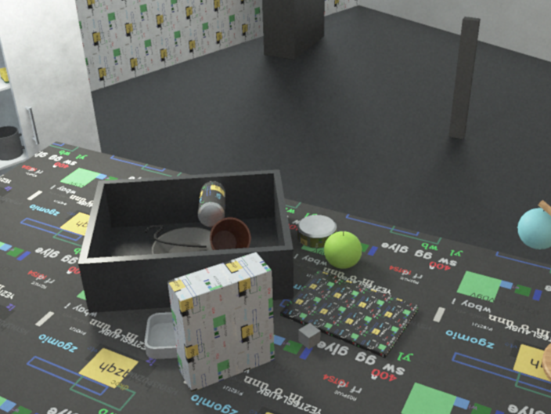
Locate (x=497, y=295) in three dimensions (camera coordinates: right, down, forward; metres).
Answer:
(0.431, 0.172, 1.413)

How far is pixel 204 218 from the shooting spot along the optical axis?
4.729 feet

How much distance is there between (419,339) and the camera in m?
1.318

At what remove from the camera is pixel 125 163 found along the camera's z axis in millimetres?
1891

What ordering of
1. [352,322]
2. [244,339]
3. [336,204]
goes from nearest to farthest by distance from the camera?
1. [244,339]
2. [352,322]
3. [336,204]

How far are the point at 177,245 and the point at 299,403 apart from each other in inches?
19.23

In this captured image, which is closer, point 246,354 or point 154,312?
point 246,354

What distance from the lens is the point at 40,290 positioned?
145.8 centimetres

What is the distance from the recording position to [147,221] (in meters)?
1.634

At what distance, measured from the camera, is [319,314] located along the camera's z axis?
1366mm

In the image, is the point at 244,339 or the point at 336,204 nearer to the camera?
the point at 244,339

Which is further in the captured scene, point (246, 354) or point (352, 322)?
point (352, 322)

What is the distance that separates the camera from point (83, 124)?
239.3cm

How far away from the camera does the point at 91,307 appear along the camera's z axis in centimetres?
139.0

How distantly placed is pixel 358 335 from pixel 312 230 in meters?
0.305

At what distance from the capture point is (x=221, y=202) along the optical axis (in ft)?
4.778

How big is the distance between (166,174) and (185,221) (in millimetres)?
238

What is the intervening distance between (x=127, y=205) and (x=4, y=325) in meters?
0.378

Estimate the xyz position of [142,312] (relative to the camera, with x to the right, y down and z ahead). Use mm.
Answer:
(-258, 204, 1395)

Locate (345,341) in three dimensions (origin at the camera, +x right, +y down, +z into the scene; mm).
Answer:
(127, 243, 1314)

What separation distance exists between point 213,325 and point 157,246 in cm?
41.4

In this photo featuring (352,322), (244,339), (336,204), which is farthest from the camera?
(336,204)

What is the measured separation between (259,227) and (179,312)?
1.675 feet
